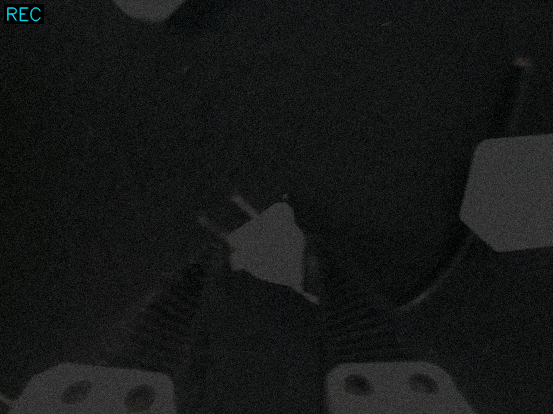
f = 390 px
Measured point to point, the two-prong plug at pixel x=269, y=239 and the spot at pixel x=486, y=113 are 8 centimeters apart.
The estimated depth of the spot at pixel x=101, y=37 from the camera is 12 centimeters.
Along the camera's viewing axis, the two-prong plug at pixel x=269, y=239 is 13 centimeters out.
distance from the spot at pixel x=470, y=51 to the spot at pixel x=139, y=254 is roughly 13 centimeters
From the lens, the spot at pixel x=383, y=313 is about 9 centimeters away.
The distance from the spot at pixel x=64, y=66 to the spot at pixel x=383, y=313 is 12 centimeters.
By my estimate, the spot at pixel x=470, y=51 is 12 centimeters from the camera.
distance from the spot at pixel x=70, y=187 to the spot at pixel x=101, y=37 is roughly 5 centimeters
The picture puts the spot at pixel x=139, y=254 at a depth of 14 centimeters.
